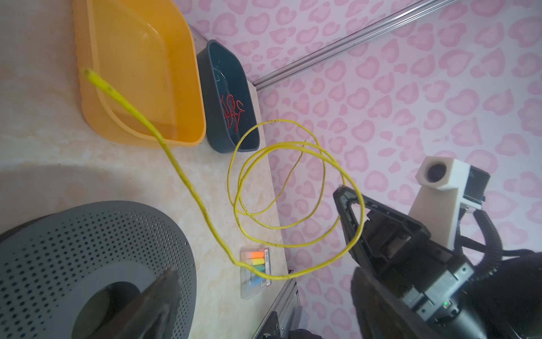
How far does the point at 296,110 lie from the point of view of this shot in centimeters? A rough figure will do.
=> ~77 centimetres
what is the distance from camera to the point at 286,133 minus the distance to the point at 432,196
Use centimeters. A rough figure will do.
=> ~58 centimetres
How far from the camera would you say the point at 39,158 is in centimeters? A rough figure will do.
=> ~20 centimetres
